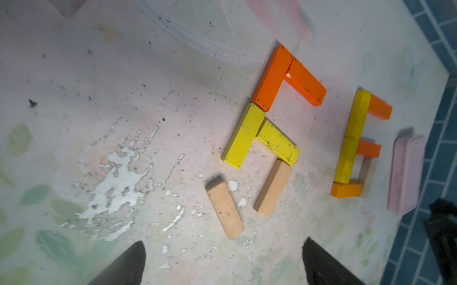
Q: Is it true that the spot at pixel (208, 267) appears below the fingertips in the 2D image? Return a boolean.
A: True.
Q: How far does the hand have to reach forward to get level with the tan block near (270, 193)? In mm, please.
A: About 146 mm along the axis.
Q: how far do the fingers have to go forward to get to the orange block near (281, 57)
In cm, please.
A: Roughly 20.8 cm ahead of the tips.
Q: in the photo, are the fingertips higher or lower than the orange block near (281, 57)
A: The fingertips are lower in the photo.
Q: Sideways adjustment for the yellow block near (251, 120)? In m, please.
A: Best guess: 0.040 m to the right.
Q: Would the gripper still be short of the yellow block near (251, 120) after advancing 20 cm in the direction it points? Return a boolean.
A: false
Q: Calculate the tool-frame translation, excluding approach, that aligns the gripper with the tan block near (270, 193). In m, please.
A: To center the tan block near (270, 193) on the tool axis, the gripper moves 0.077 m to the right and 0.091 m down.
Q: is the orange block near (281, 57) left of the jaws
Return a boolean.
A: false
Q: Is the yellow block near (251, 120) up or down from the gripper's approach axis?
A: To aim directly at the yellow block near (251, 120), the end effector must shift, in its own frame, up.
